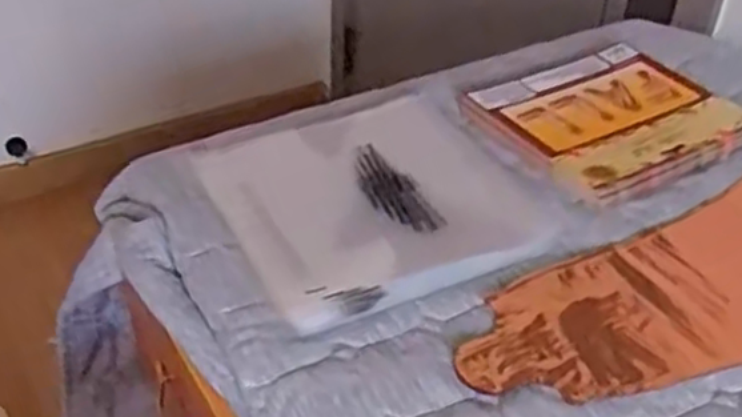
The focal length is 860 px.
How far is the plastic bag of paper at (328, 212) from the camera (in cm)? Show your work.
Edge pixels: (194, 158), (558, 228)
Actual span ≈ 27.9 cm
Span in the image = √((558 − 194)² + (228 − 158)²) = 371 px
Distance = focal length × actual span ÷ span in the image = 860 × 27.9 ÷ 371 = 64.7 cm
